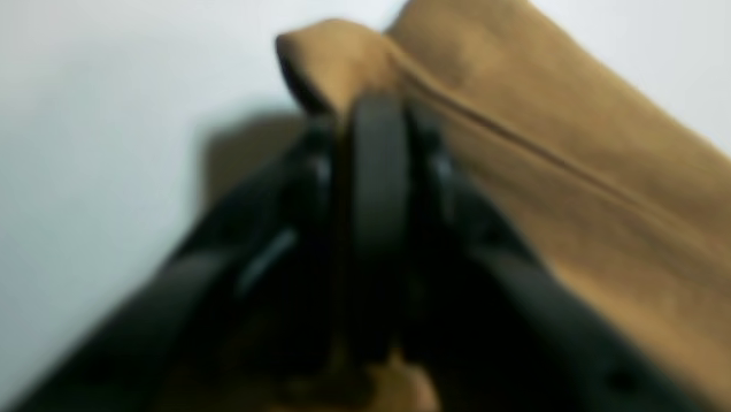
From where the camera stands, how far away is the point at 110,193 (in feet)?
0.43

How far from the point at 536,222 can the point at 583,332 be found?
7.9 cm

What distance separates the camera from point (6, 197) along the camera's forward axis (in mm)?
127

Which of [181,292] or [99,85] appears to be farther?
[99,85]

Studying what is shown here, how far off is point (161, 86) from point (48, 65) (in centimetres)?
2.4

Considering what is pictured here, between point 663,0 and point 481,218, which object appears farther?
point 663,0

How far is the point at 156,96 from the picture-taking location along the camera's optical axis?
13.7cm

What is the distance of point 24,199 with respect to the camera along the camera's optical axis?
0.13 meters

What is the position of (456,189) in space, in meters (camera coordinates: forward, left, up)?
(0.099, -0.014, 0.003)

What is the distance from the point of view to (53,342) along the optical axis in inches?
4.95

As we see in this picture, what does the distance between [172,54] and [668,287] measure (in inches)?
5.13

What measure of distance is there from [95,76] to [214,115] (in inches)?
1.04

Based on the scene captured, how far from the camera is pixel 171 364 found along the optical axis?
0.06m

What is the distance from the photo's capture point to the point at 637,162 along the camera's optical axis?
0.501 feet

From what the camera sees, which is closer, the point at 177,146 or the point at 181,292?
the point at 181,292

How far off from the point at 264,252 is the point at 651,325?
0.11 m

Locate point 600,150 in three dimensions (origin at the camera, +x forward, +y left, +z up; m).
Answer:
(0.151, -0.056, 0.014)

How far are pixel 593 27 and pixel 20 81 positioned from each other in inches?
5.55

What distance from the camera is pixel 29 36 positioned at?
0.432ft

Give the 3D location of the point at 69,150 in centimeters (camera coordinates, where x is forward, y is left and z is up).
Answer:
(13.1, 6.3, 1.2)

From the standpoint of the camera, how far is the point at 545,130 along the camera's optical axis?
14.8 centimetres
